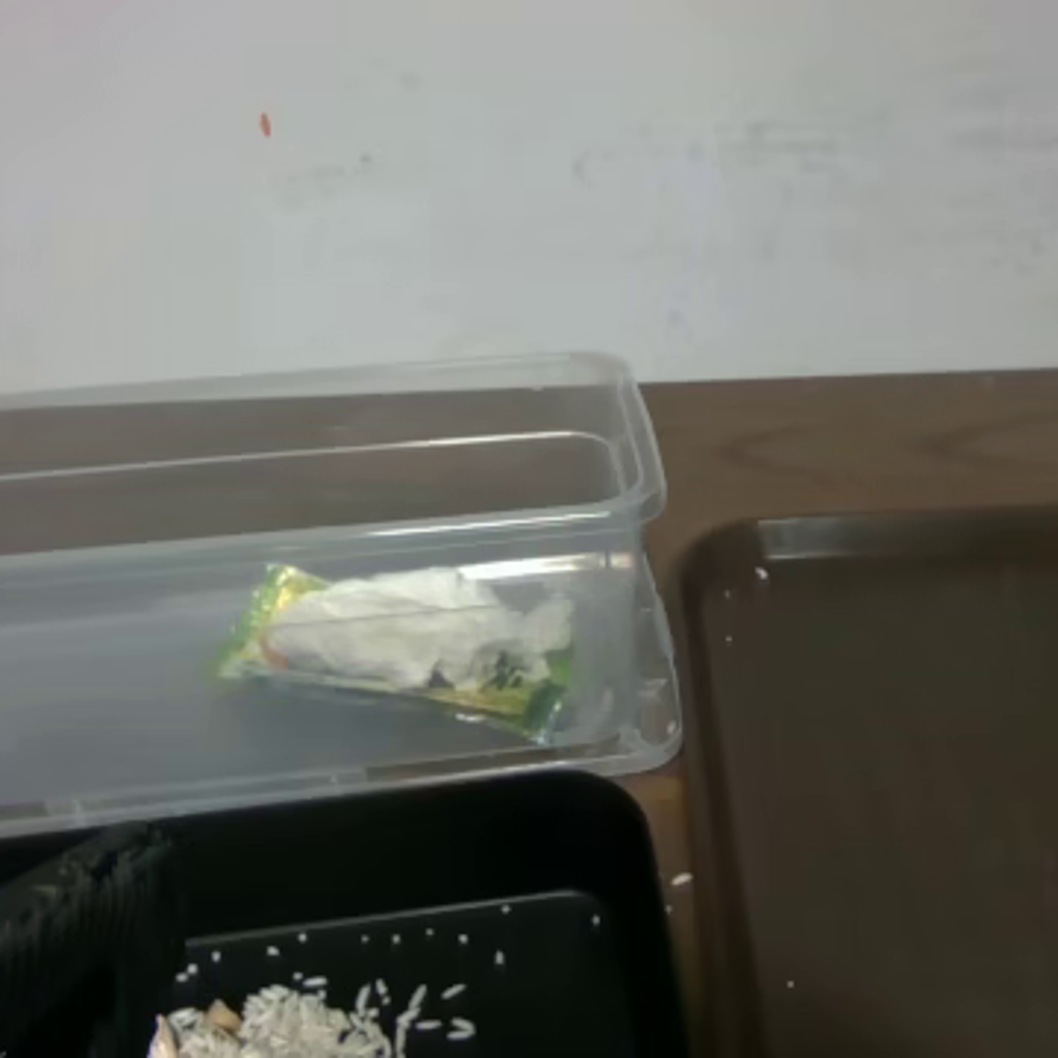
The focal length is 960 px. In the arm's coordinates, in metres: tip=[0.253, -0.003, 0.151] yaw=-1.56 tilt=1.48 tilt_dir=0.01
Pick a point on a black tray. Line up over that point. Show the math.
Black tray: at (345, 883)
Going straight down, the gripper lands: below the image
Error right in the image: about -0.083 m
Error up in the image: about 0.118 m
Image right, in the arm's axes = (cos(yaw), sin(yaw)) = (cos(-1.56), sin(-1.56)) = (0.011, -1.000)
Image up, in the arm's axes = (-sin(yaw), cos(yaw)) = (1.000, 0.011)
Move = error right * image right + error up * image up = -0.083 * (0.011, -1.000) + 0.118 * (1.000, 0.011) = (0.117, 0.084) m
New position = tip + move = (0.253, -0.003) + (0.117, 0.084) = (0.370, 0.081) m
Length of the move = sqrt(0.117^2 + 0.084^2) = 0.144 m
Lined up before the move (within 0.02 m)? 0.144 >= 0.02, so no
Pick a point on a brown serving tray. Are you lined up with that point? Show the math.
Brown serving tray: at (991, 677)
Going straight down, the gripper lands: below the image
Error right in the image: about 0.135 m
Error up in the image: about 0.214 m
Image right, in the arm's axes = (cos(yaw), sin(yaw)) = (cos(-1.56), sin(-1.56)) = (0.011, -1.000)
Image up, in the arm's axes = (-sin(yaw), cos(yaw)) = (1.000, 0.011)
Move = error right * image right + error up * image up = 0.135 * (0.011, -1.000) + 0.214 * (1.000, 0.011) = (0.215, -0.133) m
New position = tip + move = (0.253, -0.003) + (0.215, -0.133) = (0.468, -0.136) m
Length of the move = sqrt(0.215^2 + (-0.133)^2) = 0.253 m
Lined up (within 0.02 m)? 0.253 >= 0.02, so no
